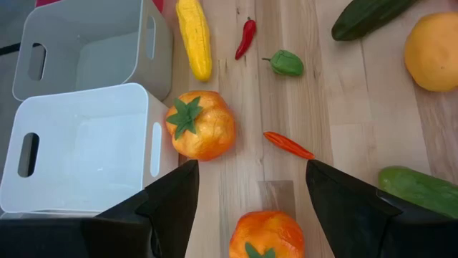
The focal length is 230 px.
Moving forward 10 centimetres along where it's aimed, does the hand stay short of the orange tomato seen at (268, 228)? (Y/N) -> N
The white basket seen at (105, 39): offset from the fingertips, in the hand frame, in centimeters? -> Left by 22.0 centimetres, up by 6.8 centimetres, forward by 31.4 centimetres
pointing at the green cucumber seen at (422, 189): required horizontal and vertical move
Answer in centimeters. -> Right by 15.7 centimetres, down by 6.1 centimetres
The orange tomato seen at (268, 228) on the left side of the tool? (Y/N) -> N
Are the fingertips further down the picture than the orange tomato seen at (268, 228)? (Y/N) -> N
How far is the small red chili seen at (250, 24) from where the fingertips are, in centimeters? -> 24.9 centimetres
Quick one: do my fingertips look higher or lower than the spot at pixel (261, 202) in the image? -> Higher
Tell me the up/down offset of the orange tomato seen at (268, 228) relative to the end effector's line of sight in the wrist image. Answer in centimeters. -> Down by 9.4 centimetres
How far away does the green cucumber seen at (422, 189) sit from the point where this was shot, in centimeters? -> 20.1 centimetres
